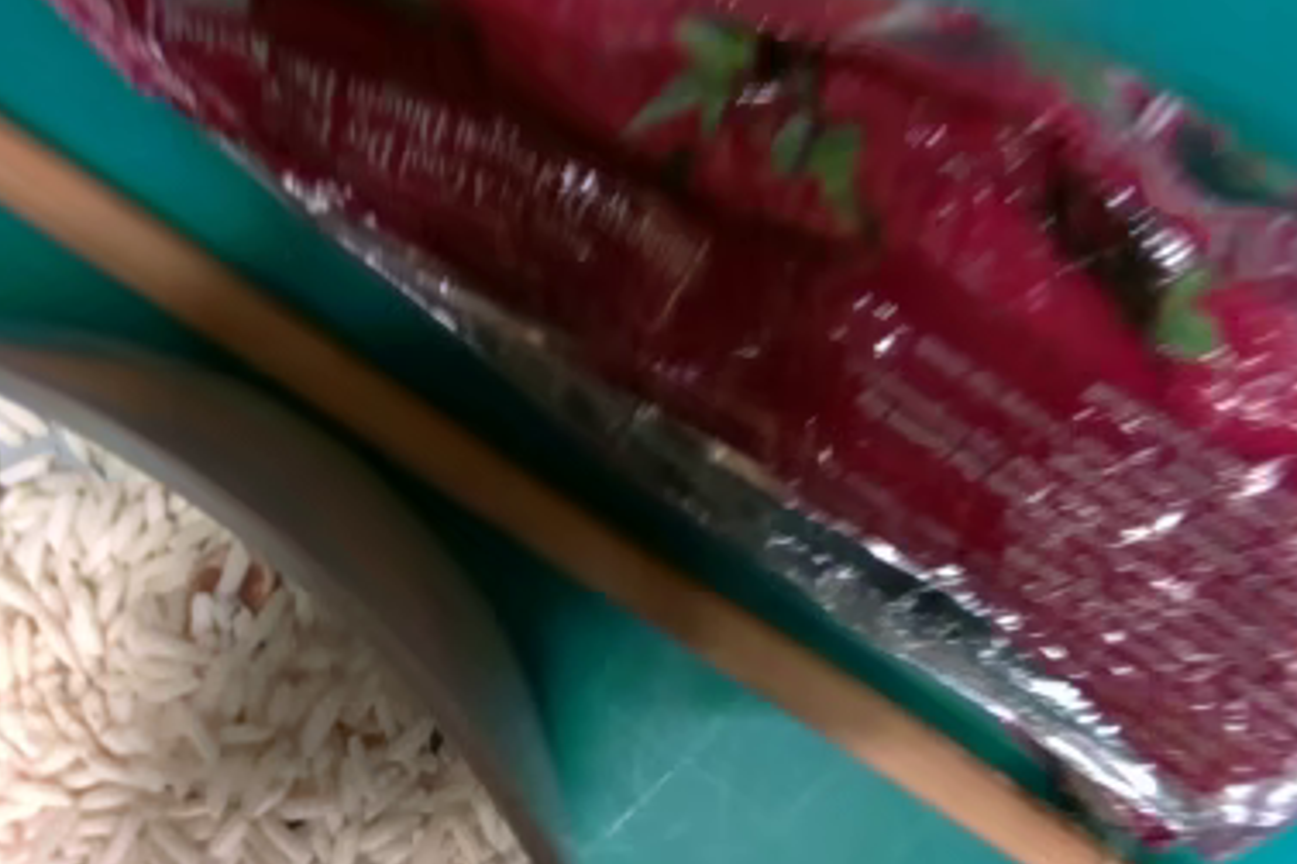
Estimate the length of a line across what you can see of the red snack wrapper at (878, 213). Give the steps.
True size ≈ 4.1 cm
Edge pixels: (674, 498), (1007, 34)
Size in pixels = √((1007 - 674)² + (498 - 34)²) = 571 px
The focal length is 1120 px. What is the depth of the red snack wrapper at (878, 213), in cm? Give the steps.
Distance = focal length · true size / size in pixels = 1120 · 4.1 / 571 = 8.0 cm
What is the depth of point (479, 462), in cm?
10.5
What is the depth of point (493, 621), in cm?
11.4
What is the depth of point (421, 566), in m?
0.106
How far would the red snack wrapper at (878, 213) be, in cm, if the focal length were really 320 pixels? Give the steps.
Distance = focal length · true size / size in pixels = 320 · 4.1 / 571 = 2.3 cm
